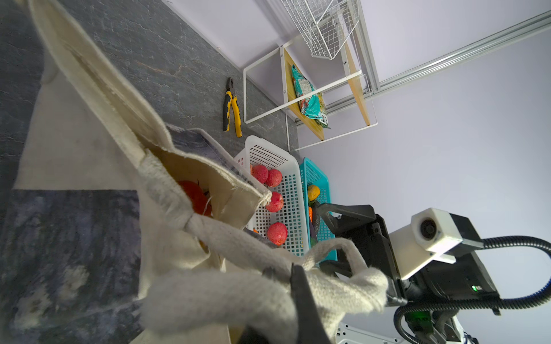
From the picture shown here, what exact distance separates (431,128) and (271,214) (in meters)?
0.68

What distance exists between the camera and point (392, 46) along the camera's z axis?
66.6 centimetres

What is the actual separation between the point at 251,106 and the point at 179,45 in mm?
266

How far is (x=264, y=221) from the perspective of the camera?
0.60 metres

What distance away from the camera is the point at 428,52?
705 millimetres

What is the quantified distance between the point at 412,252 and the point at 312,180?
661 mm

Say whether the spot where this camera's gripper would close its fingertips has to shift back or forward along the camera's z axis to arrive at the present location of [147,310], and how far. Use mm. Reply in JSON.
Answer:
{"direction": "back", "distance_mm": 37}

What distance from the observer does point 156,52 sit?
16.48 inches

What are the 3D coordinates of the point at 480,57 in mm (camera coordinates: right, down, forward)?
(729, -378, 696)

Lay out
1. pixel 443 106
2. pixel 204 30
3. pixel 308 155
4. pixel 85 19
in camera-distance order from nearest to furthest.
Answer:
pixel 85 19, pixel 204 30, pixel 443 106, pixel 308 155

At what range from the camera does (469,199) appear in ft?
2.14

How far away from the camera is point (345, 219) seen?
0.847 ft

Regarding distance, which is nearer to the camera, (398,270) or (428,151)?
(398,270)

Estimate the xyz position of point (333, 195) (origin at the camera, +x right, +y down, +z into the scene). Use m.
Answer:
(0.250, 0.114, 0.889)

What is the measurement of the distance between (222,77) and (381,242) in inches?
22.60

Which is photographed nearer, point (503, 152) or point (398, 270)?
point (398, 270)

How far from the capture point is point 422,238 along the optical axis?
201 mm

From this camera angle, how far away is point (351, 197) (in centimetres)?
84.9

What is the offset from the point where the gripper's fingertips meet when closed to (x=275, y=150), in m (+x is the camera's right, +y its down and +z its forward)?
(-0.010, -0.100, 0.457)

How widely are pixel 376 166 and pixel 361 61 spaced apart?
1.273ft

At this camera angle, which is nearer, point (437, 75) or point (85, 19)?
point (85, 19)

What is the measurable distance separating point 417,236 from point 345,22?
0.59 meters

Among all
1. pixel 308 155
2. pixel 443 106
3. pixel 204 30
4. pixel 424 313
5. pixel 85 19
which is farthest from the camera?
pixel 308 155

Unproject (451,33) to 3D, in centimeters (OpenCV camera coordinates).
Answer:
(57.4, -42.4, 64.2)

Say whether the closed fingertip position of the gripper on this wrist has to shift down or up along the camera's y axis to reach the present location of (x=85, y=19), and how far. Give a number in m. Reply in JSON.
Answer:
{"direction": "up", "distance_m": 0.285}

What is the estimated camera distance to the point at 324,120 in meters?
0.76

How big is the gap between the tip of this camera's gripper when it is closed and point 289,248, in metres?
0.53
